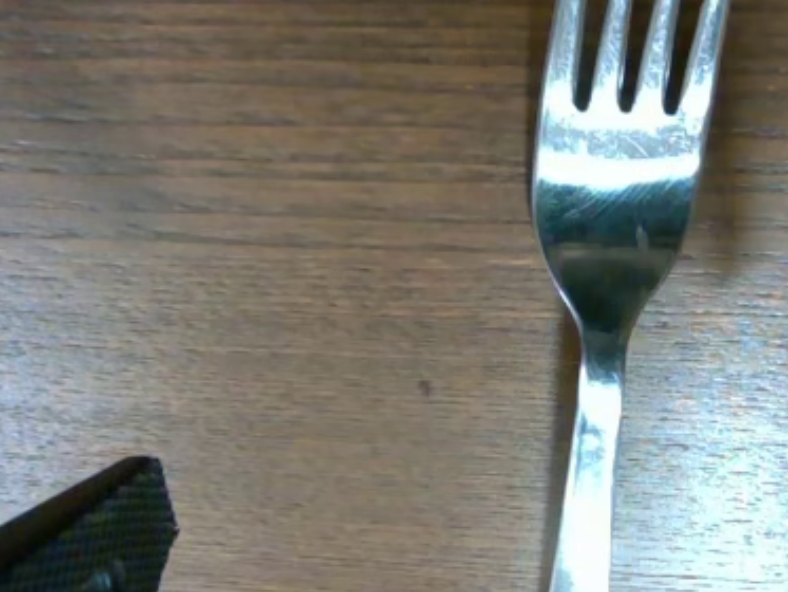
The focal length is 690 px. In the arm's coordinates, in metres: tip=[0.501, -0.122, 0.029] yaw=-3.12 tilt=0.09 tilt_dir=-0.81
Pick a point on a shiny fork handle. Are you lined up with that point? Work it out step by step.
Shiny fork handle: pixel (577, 584)
Spot straight below the gripper: (502, 363)
Gap right in the picture ≈ 0.017 m
Gap up in the picture ≈ -0.052 m
Picture right, in the arm's axes = (cos(yaw), sin(yaw)) = (cos(-3.12), sin(-3.12)) = (-1.000, -0.022)
Picture up, in the arm's axes = (-sin(yaw), cos(yaw)) = (0.022, -1.000)
Move = gap right * picture right + gap up * picture up = 0.017 * (-1.000, -0.022) + (-0.052) * (0.022, -1.000) = (-0.018, 0.052) m
Goal = tip + move = (0.501, -0.122) + (-0.018, 0.052) = (0.483, -0.070) m
Distance to move = sqrt((-0.018)^2 + 0.052^2) = 0.055 m
Lined up (within 0.02 m)? 0.055 >= 0.02, so no
